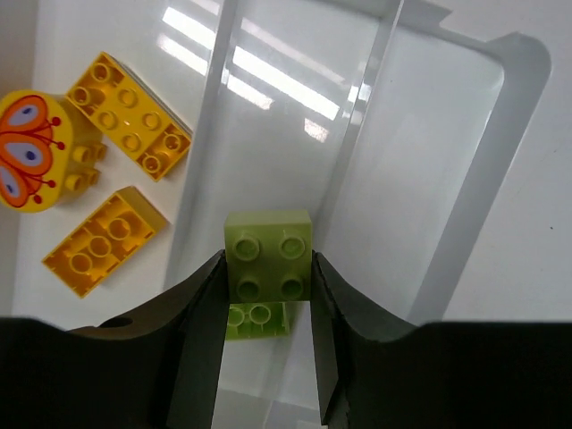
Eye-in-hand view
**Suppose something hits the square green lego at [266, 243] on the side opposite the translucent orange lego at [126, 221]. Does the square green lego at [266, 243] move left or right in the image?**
Left

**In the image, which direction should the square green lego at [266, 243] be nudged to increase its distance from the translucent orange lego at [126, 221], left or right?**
Right

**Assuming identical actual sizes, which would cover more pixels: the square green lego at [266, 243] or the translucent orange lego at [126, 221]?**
The square green lego

